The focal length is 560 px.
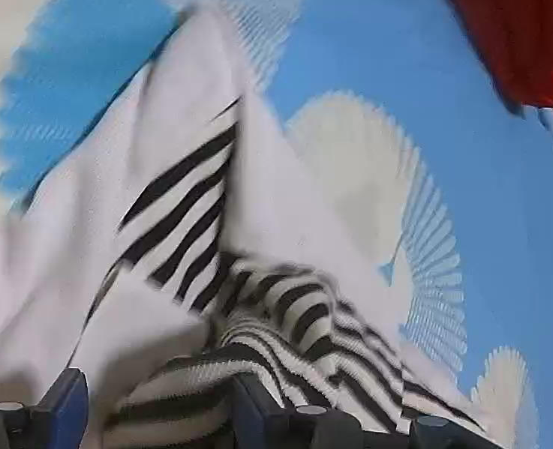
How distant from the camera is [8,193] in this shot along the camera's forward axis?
182mm

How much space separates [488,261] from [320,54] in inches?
10.58

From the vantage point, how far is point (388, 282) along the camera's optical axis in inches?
14.30

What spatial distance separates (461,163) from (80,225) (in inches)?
15.20

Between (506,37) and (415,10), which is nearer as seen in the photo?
(415,10)

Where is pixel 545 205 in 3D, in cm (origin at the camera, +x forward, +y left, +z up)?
(69.0, -36.0, 2.7)

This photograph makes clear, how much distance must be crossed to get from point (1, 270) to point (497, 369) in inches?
17.72

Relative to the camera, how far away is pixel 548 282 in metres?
0.648

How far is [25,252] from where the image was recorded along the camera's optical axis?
0.181 metres

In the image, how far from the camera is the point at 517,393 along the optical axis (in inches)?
20.49

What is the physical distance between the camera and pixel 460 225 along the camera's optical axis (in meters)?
0.465

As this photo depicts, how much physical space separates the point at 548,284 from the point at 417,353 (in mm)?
369

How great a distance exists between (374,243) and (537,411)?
14.74 inches

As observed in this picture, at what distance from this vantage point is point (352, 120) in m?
0.365

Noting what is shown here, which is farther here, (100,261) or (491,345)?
(491,345)

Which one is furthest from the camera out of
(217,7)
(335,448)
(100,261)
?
(217,7)

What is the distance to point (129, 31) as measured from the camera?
0.237 metres

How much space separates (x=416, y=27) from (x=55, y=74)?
0.370m

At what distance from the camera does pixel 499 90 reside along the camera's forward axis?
2.089ft

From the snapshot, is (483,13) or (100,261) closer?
(100,261)

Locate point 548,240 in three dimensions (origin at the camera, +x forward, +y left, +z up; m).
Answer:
(0.677, -0.359, -0.017)

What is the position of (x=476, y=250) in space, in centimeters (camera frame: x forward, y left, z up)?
(48.4, -18.0, -2.2)

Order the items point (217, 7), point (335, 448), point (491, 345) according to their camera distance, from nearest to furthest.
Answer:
point (335, 448) → point (217, 7) → point (491, 345)
